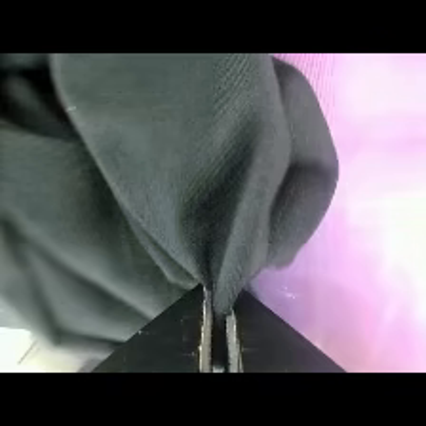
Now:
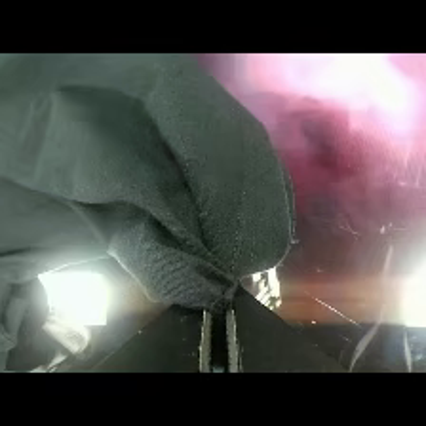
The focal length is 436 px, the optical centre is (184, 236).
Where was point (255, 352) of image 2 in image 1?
on the gripper
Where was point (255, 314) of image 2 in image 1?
on the gripper
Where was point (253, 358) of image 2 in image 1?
on the gripper
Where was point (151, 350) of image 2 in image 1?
on the gripper
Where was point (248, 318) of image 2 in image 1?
on the gripper
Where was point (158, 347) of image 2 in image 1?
on the gripper
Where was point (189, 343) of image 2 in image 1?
on the gripper
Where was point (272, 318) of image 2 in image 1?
on the gripper
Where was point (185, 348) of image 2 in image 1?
on the gripper
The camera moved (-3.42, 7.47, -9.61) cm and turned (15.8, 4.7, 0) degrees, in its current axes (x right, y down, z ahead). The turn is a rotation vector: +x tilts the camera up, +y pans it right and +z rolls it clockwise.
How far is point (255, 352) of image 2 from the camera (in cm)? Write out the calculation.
Match in image 1: it moves with the camera, so can't triangulate
Depth by eye: about 12.0 cm
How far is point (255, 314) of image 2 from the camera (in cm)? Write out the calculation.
Match in image 1: it moves with the camera, so can't triangulate
Depth by eye: about 13.8 cm
